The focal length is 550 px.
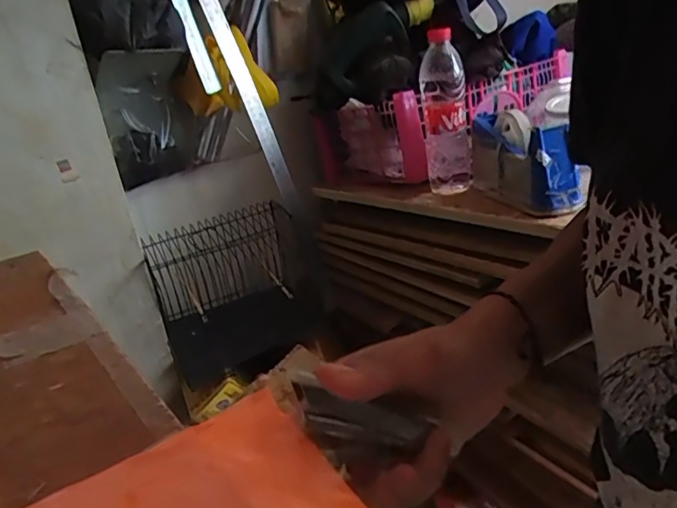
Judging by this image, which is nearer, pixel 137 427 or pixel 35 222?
pixel 137 427

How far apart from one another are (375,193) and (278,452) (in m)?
0.69

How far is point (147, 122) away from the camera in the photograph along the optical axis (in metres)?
0.84

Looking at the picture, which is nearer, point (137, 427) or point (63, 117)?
point (137, 427)

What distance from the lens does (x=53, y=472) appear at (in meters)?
0.25

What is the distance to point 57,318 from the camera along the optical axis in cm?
39.0

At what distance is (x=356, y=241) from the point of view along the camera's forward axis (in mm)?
971

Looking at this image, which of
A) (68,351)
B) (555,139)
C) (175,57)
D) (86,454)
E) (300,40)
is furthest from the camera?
(300,40)

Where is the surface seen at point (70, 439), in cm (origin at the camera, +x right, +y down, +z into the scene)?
(-13.2, 9.1, 26.9)

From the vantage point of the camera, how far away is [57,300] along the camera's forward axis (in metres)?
0.41

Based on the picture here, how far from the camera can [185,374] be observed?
0.90 m

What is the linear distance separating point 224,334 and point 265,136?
34.8cm

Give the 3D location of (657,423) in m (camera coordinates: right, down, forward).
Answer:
(0.161, 0.086, 0.278)

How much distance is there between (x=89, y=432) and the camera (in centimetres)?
27.2

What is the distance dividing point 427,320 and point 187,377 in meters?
0.41

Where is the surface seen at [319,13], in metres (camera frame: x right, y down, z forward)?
(-0.033, -0.417, 0.953)

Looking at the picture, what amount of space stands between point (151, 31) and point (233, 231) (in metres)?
0.33

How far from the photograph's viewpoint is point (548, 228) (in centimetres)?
65.3

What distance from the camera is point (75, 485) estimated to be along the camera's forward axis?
0.786 ft

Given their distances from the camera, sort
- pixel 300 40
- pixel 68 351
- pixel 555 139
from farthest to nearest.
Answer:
pixel 300 40 > pixel 555 139 > pixel 68 351

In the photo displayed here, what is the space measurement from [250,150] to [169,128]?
197mm

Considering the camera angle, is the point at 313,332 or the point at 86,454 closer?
the point at 86,454

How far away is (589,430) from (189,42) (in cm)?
73.5
